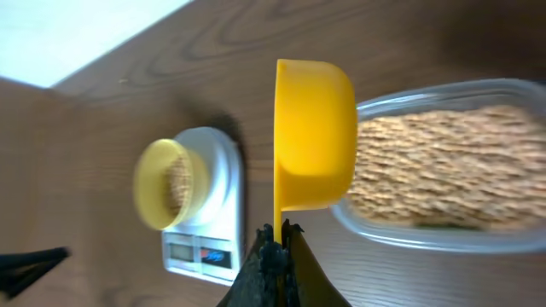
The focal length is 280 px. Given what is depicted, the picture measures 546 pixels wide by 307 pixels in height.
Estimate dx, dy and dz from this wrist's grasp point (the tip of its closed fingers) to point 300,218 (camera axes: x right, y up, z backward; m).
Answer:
(0.037, -0.046, -0.243)

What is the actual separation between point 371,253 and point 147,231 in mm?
402

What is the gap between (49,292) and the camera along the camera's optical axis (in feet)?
2.343

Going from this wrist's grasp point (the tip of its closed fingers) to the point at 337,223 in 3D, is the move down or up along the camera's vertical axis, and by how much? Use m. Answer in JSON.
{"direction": "down", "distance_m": 0.046}

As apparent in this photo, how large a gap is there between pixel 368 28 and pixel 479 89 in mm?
163

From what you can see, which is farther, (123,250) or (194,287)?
(123,250)

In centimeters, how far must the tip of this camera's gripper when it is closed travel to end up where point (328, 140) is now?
4.4

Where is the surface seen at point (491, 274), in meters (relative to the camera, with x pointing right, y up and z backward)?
(0.188, -0.103, -0.232)

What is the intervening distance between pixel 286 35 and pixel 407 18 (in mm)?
155

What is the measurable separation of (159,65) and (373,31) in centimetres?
41.3

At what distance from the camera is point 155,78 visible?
21.82 inches

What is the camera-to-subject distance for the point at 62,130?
0.794 meters

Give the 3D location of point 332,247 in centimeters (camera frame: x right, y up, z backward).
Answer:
(7.0, -10.8, -31.2)

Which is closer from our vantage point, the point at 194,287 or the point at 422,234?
the point at 422,234

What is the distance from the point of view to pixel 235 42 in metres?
0.438

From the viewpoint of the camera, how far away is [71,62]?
744 mm

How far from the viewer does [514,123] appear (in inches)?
7.71

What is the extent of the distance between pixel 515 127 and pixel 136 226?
0.568m

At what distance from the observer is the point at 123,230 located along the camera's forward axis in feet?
1.815

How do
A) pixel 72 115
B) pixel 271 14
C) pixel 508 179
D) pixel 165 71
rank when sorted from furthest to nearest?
pixel 72 115 → pixel 165 71 → pixel 271 14 → pixel 508 179

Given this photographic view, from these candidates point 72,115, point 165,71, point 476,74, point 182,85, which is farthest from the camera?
point 72,115

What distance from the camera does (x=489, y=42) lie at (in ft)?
0.832

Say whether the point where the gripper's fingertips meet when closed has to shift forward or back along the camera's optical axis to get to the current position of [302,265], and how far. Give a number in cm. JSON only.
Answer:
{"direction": "back", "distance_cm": 2.4}

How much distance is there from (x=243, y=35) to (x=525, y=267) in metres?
0.425

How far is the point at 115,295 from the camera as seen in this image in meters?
0.541

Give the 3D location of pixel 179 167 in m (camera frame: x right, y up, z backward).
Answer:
(-0.131, -0.022, -0.400)

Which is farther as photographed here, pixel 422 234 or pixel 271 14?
pixel 271 14
